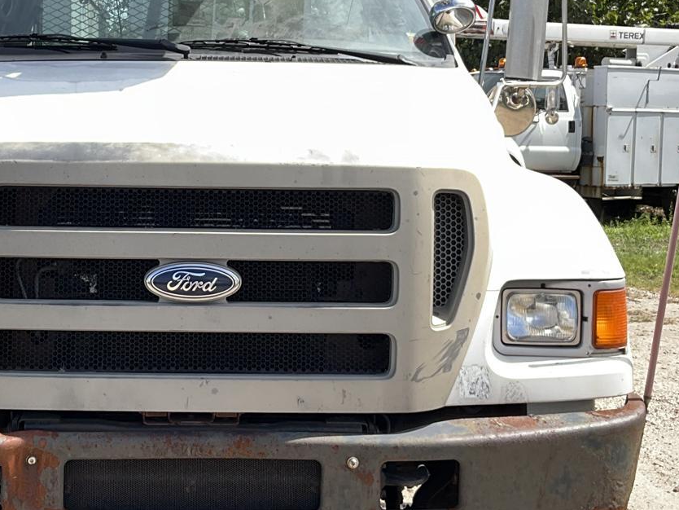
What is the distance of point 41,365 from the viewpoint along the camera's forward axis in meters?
3.28

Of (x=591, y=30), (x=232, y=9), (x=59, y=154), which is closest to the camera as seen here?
(x=59, y=154)

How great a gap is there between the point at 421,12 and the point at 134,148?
199 cm

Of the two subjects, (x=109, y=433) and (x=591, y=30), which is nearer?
(x=109, y=433)

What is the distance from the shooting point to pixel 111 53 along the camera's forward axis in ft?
13.9

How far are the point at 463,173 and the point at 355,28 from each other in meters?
1.49

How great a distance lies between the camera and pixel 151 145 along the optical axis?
3.21 metres

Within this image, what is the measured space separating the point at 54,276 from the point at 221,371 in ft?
1.61

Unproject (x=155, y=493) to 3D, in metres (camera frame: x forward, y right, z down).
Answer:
(3.27, -0.46, 0.60)

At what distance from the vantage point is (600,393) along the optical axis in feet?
11.5

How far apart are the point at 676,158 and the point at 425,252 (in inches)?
656

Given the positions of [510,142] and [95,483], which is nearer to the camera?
[95,483]

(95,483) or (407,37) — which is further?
(407,37)

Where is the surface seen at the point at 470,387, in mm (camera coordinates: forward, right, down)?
(3396, 333, 336)

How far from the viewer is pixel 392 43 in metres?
4.59

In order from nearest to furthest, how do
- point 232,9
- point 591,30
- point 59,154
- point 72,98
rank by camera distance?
point 59,154
point 72,98
point 232,9
point 591,30

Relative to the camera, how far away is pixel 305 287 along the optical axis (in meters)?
3.32

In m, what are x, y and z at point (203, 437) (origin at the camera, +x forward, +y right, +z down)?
(3.21, -0.34, 0.45)

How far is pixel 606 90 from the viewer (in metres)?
18.6

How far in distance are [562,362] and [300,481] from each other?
2.52ft

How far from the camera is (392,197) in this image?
3.25m

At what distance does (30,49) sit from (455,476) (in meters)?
2.09

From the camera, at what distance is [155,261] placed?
3211 mm
